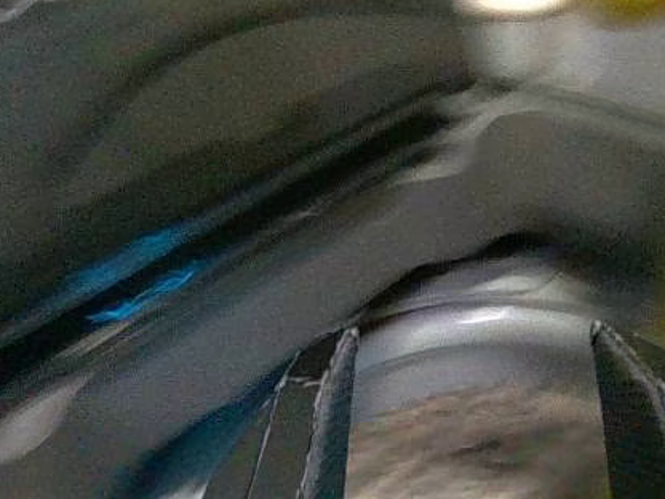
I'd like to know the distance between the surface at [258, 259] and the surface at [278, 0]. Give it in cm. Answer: 13.8 centimetres
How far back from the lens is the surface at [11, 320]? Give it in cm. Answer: 32.5 centimetres
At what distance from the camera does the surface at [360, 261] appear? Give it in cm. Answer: 39.0 centimetres
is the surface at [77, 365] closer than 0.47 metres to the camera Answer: yep
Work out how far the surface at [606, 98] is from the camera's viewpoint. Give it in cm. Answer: 37.2 centimetres
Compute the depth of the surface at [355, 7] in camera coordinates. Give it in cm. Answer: 38.1 centimetres
